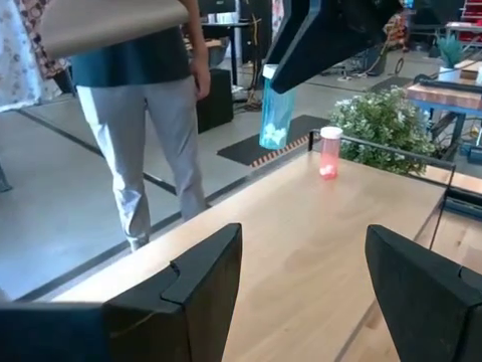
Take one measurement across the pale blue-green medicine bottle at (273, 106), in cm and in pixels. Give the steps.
Real size ≈ 2.3 cm
Edges: (262, 106), (294, 107)
Size in the image = √((294 − 262)² + (107 − 106)²) = 32 px
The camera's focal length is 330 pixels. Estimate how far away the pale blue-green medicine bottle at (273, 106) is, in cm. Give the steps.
Depth = focal length × real size / size in the image = 330 × 2.3 / 32 = 23.7 cm
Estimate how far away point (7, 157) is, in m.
2.836
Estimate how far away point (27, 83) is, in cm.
401.5
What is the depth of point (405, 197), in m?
0.377
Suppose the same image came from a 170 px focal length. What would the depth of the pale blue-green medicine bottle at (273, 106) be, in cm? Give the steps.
Depth = focal length × real size / size in the image = 170 × 2.3 / 32 = 12.2 cm
